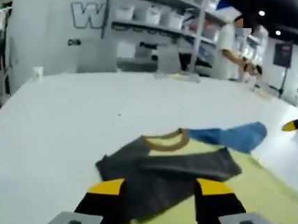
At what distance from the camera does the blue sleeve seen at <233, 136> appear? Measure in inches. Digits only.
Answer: 16.5
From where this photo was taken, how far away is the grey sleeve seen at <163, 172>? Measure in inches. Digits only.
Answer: 10.5
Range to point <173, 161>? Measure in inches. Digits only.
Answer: 11.7
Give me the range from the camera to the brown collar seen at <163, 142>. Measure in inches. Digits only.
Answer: 14.1
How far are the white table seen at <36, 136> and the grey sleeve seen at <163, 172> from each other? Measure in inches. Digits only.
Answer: 12.7
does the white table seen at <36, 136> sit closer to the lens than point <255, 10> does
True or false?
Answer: true
